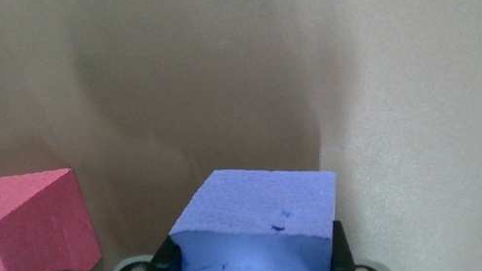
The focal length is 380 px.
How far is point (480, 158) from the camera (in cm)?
20.0
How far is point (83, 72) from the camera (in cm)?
20.0
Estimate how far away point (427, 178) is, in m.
0.205
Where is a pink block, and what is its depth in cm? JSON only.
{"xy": [31, 230], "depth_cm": 18.1}
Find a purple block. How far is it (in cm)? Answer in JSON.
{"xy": [253, 233], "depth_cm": 12.4}
